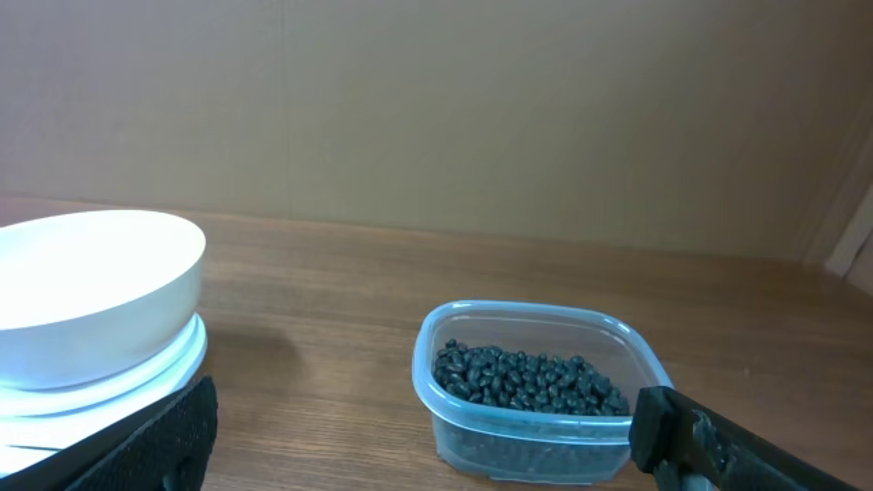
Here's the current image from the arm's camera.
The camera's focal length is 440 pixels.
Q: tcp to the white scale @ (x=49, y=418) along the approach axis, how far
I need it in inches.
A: 5.1 inches
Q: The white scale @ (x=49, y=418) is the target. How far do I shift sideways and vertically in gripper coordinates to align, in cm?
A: left: 23.9 centimeters and down: 14.0 centimeters
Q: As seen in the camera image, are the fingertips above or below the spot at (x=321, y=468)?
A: above
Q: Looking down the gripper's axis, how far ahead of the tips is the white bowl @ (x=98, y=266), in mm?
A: 250 millimeters
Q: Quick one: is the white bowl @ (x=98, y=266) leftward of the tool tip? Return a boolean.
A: true
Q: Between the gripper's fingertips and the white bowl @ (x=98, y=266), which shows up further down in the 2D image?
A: the gripper's fingertips
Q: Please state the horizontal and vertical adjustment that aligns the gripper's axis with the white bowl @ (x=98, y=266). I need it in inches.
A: left: 11.0 inches and down: 3.8 inches
